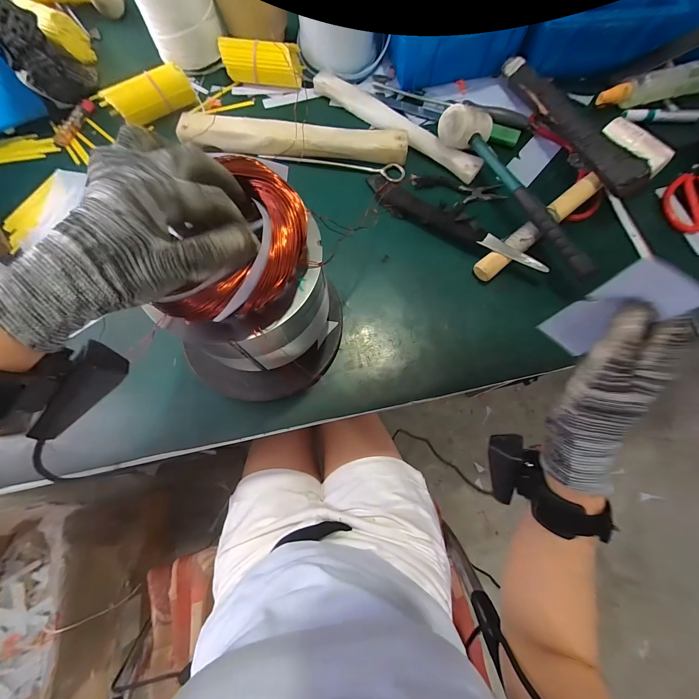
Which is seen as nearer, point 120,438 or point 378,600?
point 378,600

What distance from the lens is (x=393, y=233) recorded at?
43.8 centimetres

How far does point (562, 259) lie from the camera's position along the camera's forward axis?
14.88 inches

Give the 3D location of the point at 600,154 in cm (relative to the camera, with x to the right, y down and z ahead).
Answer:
(31.1, -24.0, 38.9)

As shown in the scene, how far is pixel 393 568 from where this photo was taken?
1.314ft

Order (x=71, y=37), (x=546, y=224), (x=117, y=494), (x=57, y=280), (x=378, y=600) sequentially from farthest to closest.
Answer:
(x=117, y=494) > (x=71, y=37) > (x=546, y=224) > (x=378, y=600) > (x=57, y=280)

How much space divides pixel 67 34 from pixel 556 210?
79.5cm

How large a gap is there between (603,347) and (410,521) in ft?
1.223

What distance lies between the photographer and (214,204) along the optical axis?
0.197 metres

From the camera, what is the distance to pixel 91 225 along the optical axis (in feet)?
0.556

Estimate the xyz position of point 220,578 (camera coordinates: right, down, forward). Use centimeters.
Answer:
(-19.4, 34.5, 47.3)

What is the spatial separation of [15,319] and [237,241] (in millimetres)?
118

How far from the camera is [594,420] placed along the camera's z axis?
0.228 m

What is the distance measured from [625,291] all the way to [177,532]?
110.3 cm

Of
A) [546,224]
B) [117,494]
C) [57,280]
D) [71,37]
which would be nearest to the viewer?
[57,280]

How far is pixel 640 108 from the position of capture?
18.19 inches

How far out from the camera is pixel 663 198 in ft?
1.405

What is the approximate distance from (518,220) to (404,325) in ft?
0.695

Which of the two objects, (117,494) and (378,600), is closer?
(378,600)

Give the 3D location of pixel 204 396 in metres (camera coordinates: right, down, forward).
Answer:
(-0.184, 0.060, 0.401)

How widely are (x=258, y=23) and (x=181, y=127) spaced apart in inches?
8.82

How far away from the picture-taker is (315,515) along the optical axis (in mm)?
476

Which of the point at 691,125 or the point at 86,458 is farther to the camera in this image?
the point at 691,125
